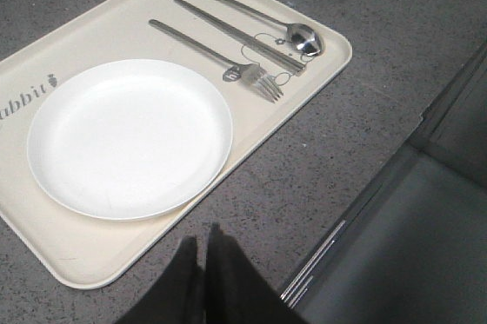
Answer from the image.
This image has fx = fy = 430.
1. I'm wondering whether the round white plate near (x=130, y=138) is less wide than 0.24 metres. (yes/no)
yes
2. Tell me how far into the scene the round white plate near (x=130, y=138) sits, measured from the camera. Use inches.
approx. 15.8 inches
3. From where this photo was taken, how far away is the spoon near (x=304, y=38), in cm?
approx. 47.1 centimetres
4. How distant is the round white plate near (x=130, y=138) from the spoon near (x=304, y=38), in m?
approx. 0.223 metres
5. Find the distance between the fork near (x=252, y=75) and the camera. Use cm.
approx. 45.0 centimetres
